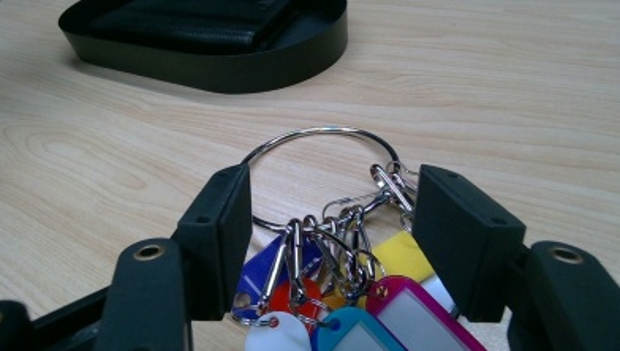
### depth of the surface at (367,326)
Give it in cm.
11.1 centimeters.

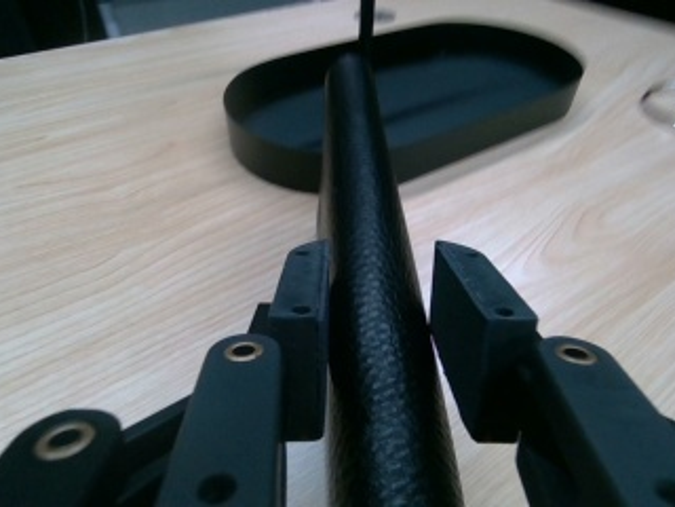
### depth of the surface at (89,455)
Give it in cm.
5.4 centimeters.

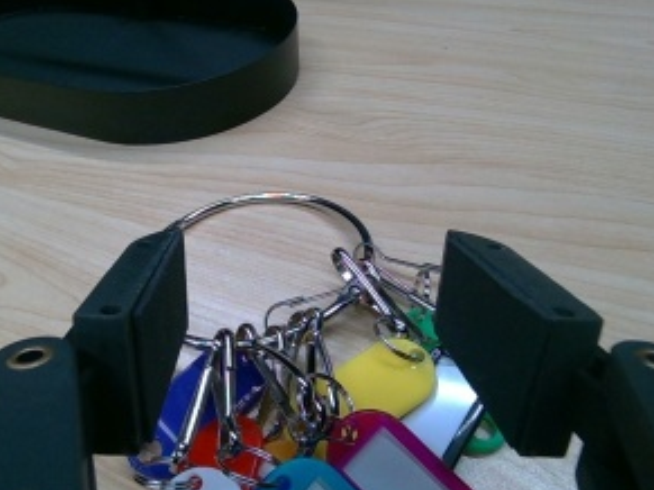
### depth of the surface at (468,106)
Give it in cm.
26.6 centimeters.

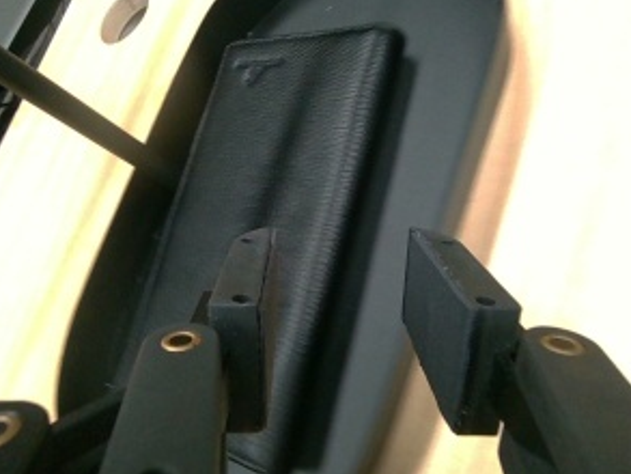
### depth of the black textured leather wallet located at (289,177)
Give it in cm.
20.1 centimeters.

